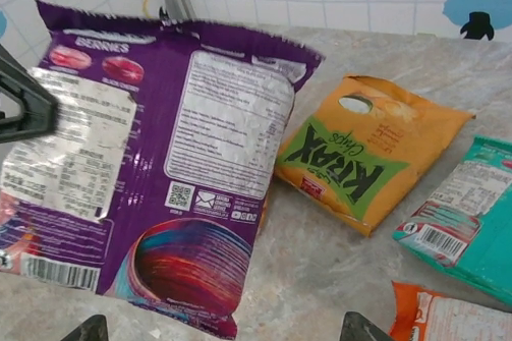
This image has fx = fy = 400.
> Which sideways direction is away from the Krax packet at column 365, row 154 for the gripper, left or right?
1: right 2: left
2: left
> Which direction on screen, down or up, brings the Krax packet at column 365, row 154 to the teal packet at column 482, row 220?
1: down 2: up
1: down
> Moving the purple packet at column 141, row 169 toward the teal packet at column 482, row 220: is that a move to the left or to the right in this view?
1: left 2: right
2: right
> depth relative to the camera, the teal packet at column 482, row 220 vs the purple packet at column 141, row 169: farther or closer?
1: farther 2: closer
1: farther
